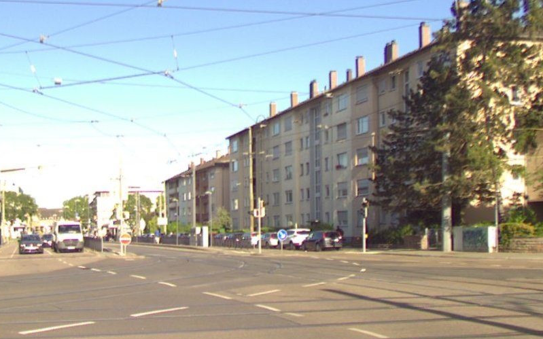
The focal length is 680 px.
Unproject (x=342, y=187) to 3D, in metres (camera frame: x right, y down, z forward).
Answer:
(6.43, 1.76, 68.13)

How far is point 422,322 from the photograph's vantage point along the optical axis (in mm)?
9887

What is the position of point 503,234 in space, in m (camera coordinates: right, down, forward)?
(12.08, 3.49, 39.66)

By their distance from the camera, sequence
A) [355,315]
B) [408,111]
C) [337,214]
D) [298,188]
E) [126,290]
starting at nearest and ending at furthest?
[355,315], [126,290], [408,111], [337,214], [298,188]

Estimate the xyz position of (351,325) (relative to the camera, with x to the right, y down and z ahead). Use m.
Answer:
(1.06, 2.09, 9.59)

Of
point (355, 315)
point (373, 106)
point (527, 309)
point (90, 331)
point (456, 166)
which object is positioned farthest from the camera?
point (373, 106)

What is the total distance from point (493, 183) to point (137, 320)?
3610cm

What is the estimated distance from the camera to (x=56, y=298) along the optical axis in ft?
43.3

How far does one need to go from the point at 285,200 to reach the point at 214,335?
7242 cm

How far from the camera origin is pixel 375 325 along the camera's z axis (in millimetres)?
9707

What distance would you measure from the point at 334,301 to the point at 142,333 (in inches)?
189

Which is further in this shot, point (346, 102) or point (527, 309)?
point (346, 102)

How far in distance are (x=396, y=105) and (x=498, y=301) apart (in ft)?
158

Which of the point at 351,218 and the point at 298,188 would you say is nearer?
the point at 351,218

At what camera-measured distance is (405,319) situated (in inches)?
404

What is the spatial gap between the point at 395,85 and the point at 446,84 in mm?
15652

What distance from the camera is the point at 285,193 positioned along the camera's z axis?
266ft

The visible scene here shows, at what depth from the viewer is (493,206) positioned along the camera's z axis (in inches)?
2075

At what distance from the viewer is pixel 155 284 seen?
16.7 metres

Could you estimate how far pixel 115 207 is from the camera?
1635 inches

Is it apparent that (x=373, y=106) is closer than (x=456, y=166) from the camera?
No

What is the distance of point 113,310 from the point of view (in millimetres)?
10937

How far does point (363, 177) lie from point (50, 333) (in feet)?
186
